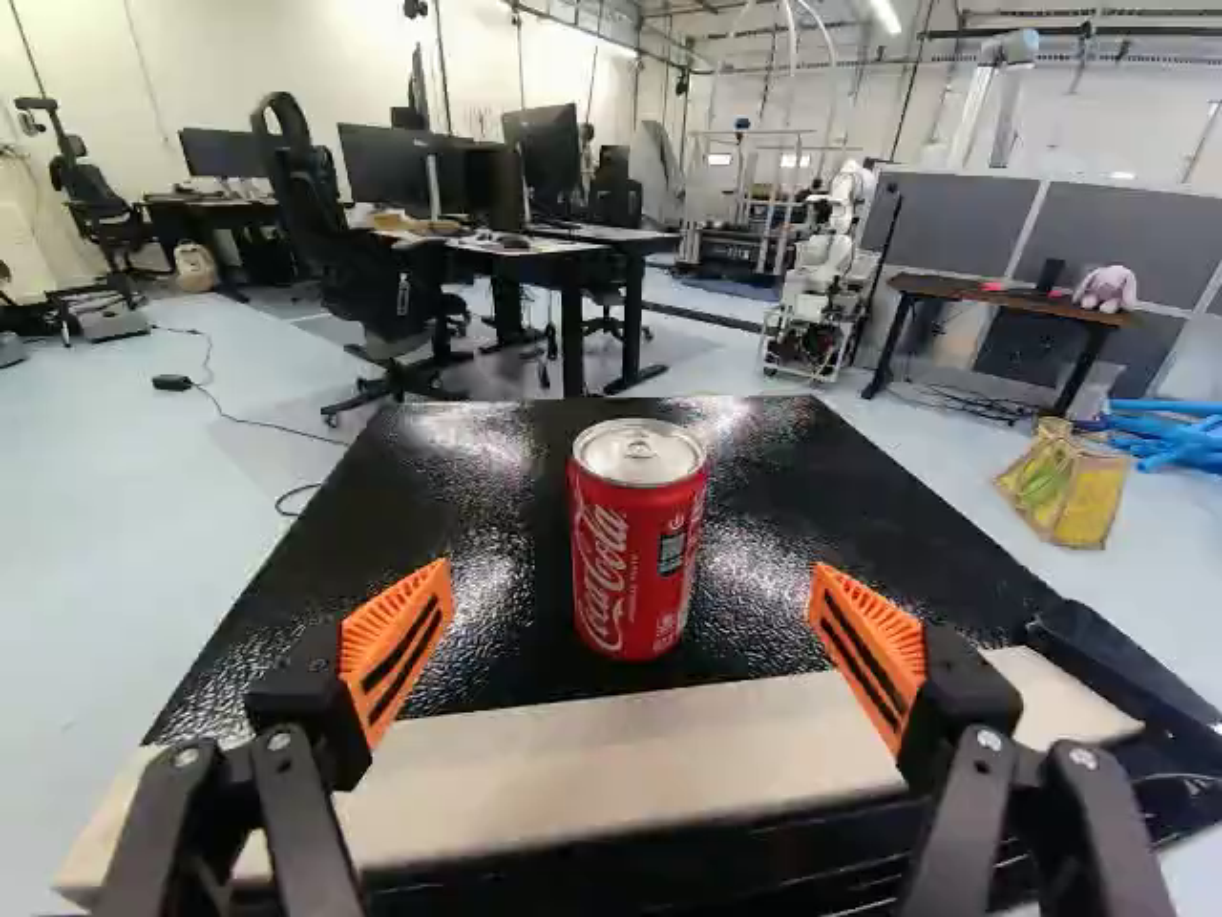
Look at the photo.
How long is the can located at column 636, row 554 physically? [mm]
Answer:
114 mm, roughly.
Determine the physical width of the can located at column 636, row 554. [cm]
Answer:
Something like 5.6 cm.
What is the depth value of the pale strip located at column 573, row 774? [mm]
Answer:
I'd estimate 181 mm.
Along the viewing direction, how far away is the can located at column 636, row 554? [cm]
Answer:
Close to 18.5 cm.
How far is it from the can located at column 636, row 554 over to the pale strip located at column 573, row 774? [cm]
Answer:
Close to 9.1 cm.
